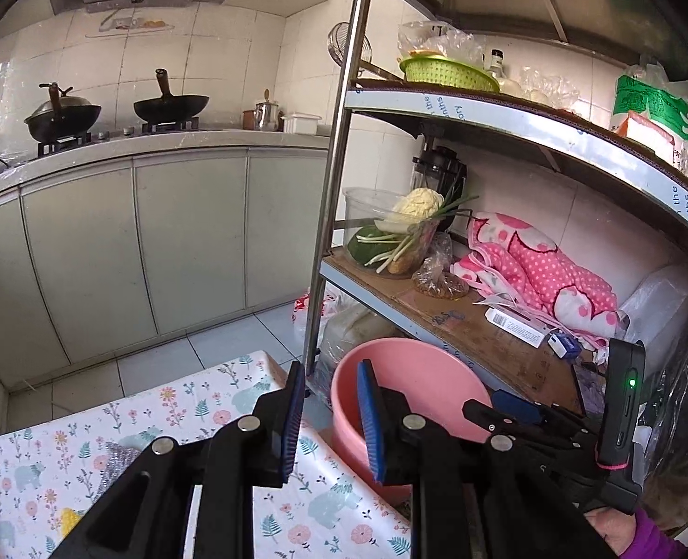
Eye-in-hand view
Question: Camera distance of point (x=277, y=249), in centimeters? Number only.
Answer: 114.5

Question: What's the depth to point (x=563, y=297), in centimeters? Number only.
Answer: 50.4

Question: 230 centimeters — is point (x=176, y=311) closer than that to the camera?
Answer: Yes

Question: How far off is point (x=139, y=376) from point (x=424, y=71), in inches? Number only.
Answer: 47.7

